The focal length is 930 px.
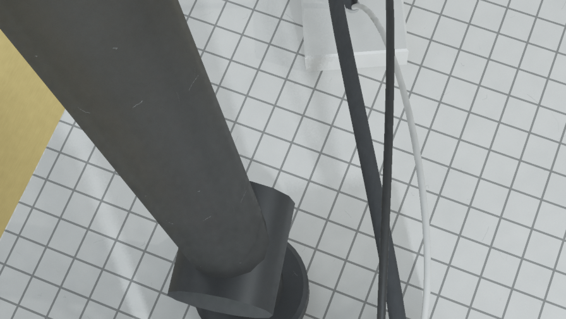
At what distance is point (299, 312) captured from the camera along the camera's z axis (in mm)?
790

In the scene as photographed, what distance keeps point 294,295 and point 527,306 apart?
0.669ft

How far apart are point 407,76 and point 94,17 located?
633 mm

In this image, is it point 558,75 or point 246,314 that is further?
point 558,75

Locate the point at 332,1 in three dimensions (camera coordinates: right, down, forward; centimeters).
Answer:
(4.0, -12.7, 75.1)

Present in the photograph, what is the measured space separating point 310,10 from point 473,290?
0.976 feet

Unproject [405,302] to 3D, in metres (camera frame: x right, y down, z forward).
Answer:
(0.108, 0.125, 0.820)

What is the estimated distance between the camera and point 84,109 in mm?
341

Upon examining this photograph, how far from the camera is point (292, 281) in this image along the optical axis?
0.796 meters

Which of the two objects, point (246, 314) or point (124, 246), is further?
point (124, 246)

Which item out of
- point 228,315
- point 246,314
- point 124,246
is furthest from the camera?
point 124,246

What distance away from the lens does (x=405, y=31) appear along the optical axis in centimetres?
86.8

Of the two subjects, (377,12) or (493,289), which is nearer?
(493,289)

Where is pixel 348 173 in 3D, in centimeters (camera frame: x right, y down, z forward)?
(6.0, 1.3, 86.1)

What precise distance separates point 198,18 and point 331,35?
0.140 metres

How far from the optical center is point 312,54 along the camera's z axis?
0.865 meters

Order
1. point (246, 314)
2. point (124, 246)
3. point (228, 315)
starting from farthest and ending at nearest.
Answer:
point (124, 246) > point (228, 315) > point (246, 314)

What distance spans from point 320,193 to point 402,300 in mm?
206

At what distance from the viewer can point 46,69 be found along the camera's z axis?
1.028 ft

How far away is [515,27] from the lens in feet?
2.944

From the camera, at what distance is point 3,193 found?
5.958 ft

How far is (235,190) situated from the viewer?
1.623ft

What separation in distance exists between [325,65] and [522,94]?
0.186m
